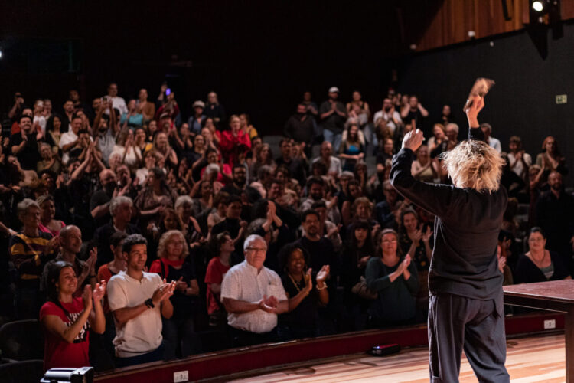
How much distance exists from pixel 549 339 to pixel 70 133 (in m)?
5.16

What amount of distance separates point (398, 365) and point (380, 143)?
15.2 ft

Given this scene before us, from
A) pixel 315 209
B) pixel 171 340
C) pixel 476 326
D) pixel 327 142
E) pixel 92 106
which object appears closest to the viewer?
pixel 476 326

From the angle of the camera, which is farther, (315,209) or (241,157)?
(241,157)

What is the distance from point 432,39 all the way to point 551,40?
2.27 meters

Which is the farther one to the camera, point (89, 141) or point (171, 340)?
point (89, 141)

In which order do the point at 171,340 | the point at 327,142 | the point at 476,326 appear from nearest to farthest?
1. the point at 476,326
2. the point at 171,340
3. the point at 327,142

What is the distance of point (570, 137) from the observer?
9328 millimetres

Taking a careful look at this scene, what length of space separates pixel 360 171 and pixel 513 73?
12.3ft

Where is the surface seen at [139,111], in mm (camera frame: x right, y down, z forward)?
(-1814, -985, 8750)

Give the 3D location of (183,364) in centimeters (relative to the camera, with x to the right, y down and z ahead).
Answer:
(-65, 108, 444)

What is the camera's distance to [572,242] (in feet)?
23.0

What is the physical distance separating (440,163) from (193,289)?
4.35 meters

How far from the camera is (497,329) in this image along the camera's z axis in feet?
9.47

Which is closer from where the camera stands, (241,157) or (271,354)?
(271,354)

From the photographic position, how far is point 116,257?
181 inches

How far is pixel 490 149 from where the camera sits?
3.00 metres

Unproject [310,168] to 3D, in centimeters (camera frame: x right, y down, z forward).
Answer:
(27, -26, 830)

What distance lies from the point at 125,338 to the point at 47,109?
186 inches

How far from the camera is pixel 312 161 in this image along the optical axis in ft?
28.1

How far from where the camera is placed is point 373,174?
8500 mm

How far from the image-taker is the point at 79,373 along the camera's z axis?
2723 mm

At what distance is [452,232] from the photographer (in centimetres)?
290
